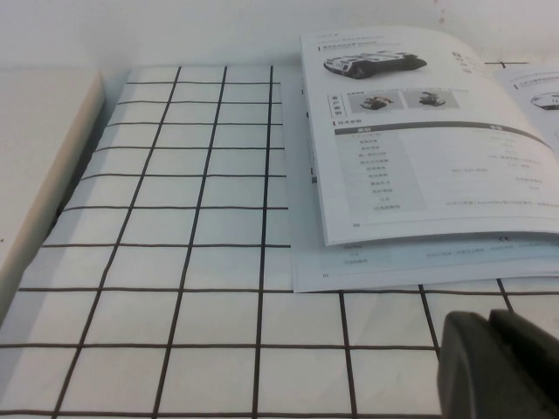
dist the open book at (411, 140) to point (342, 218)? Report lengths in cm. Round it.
9 centimeters
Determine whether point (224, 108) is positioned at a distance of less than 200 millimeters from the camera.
No
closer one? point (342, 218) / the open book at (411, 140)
Point (342, 218)
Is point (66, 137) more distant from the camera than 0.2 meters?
Yes
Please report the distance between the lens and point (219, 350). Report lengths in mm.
295 millimeters
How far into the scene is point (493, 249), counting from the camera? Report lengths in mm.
335 millimeters
